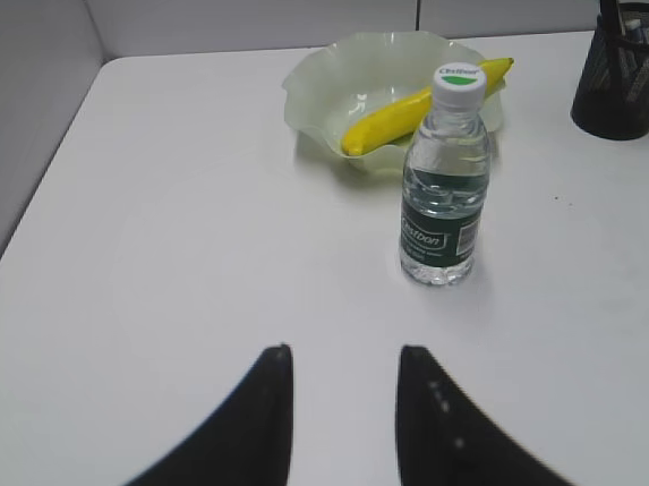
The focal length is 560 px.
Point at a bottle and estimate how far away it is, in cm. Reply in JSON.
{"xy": [447, 155], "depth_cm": 34.9}
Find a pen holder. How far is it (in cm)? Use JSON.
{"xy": [629, 70], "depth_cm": 50.2}
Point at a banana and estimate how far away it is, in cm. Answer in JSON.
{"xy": [400, 118], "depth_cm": 53.8}
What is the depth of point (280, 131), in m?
0.59
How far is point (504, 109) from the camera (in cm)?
59.6
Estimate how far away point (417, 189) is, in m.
0.37
